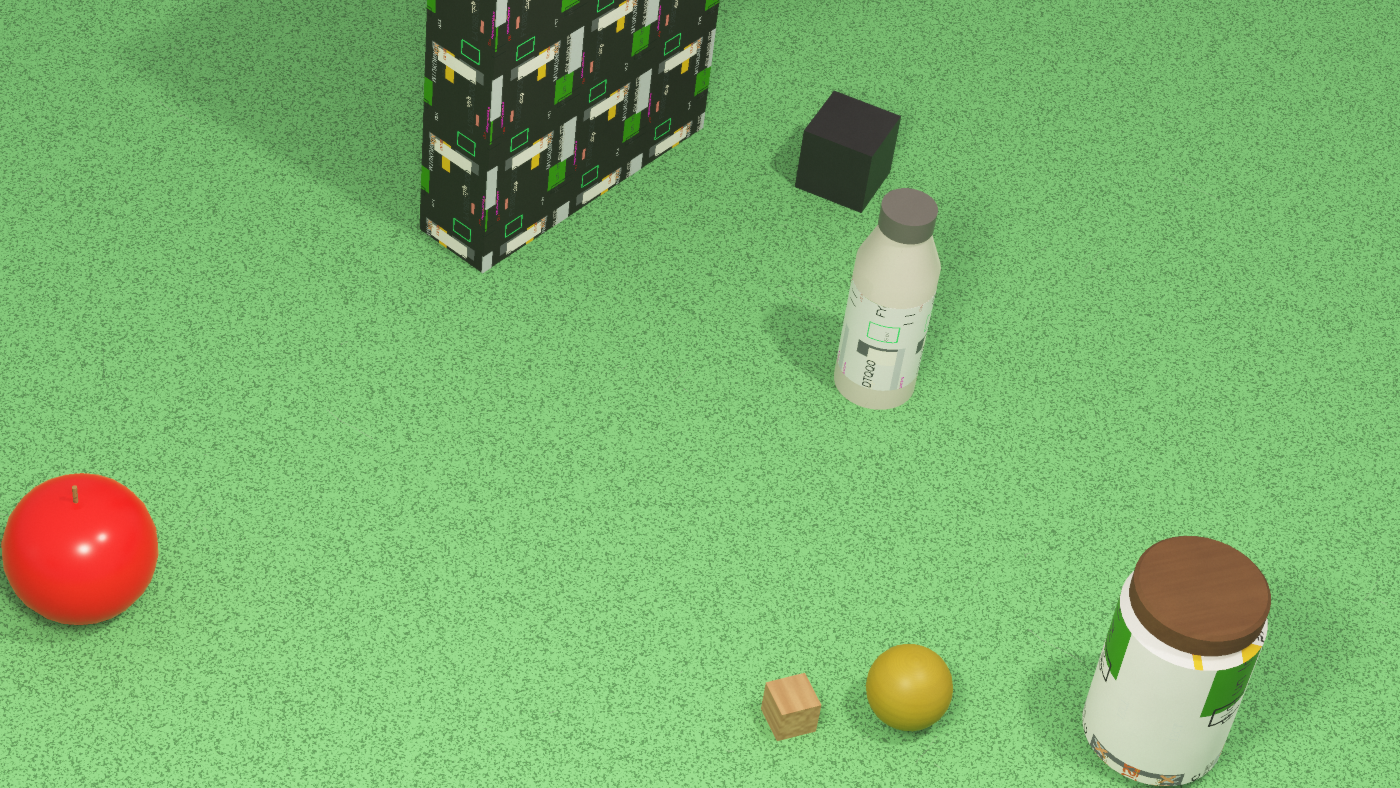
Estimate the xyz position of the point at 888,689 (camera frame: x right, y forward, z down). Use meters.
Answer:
(0.091, 1.304, 0.143)

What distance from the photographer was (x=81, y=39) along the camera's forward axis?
1642 millimetres

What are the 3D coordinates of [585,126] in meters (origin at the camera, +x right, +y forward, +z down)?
(-0.065, 1.531, -0.152)

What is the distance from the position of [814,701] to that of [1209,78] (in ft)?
1.999

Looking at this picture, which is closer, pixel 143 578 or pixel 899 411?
pixel 143 578

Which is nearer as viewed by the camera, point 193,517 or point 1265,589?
point 1265,589

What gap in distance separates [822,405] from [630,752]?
0.872 feet

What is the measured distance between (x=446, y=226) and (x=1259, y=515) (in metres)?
0.481

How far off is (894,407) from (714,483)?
0.120 metres

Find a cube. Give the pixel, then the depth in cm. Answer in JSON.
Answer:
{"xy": [847, 151], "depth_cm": 157.5}

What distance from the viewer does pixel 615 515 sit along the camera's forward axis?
4.630 feet

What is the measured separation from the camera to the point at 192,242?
5.005 feet

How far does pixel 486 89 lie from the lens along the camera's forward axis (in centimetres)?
143.9

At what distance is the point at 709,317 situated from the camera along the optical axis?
5.001 ft

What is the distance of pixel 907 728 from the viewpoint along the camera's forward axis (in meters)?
1.312

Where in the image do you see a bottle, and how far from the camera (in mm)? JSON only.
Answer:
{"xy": [890, 303], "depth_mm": 1429}

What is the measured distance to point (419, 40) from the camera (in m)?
1.674

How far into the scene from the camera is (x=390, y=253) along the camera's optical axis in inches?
60.45

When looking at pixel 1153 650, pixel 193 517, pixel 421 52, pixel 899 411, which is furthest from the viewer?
pixel 421 52
